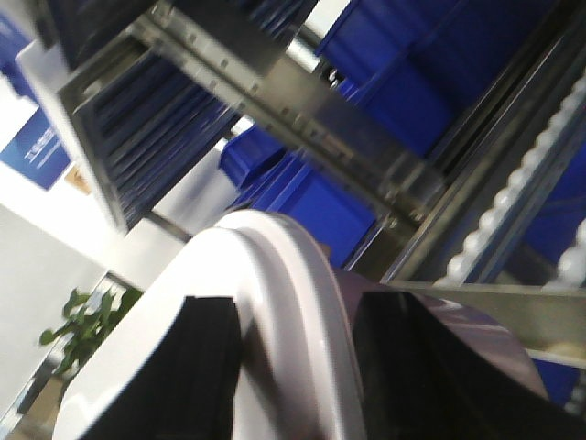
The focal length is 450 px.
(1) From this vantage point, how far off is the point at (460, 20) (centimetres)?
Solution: The camera is 85.2 cm from the point at (460, 20).
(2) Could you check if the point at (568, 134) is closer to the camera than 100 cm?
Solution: Yes.
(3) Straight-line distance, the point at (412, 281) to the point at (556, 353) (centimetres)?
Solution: Roughly 22.9 cm in a straight line.
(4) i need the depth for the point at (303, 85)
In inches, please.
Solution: 25.6 in or so.
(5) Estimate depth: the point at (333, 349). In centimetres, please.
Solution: 10.9 cm, roughly.
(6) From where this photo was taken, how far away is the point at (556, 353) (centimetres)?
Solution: Depth: 32.7 cm.
